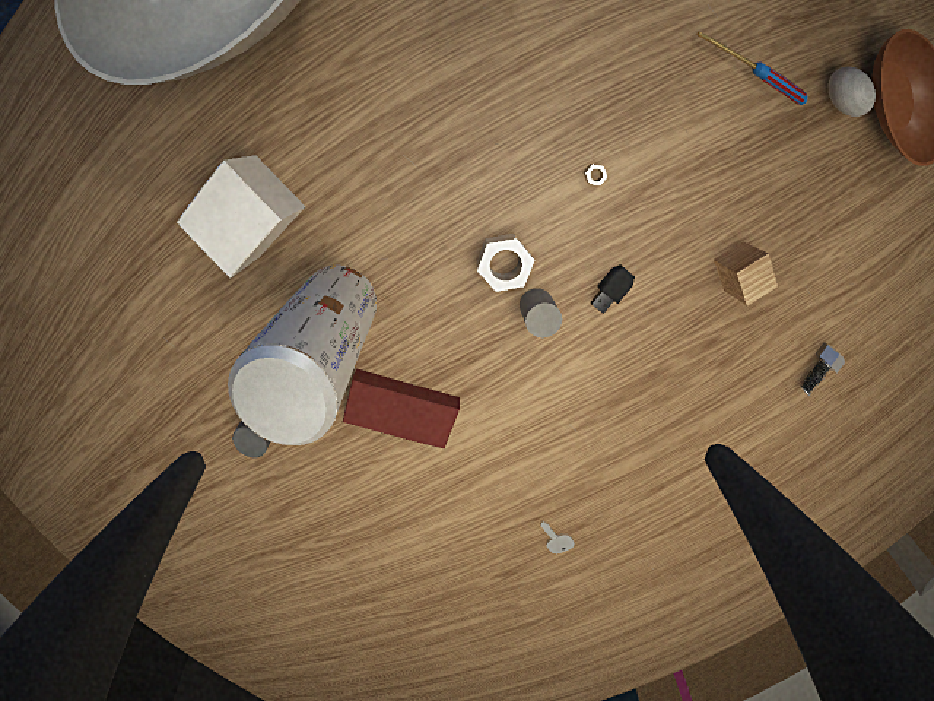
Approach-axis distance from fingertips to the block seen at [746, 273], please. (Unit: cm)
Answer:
19.9
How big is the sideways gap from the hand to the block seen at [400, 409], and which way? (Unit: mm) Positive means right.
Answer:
-39
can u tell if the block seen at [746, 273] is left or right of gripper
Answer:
right
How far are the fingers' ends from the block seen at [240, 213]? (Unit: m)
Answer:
0.221
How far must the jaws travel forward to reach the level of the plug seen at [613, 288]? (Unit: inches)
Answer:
8.8
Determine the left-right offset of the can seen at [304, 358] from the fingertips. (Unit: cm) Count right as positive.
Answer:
-6.3
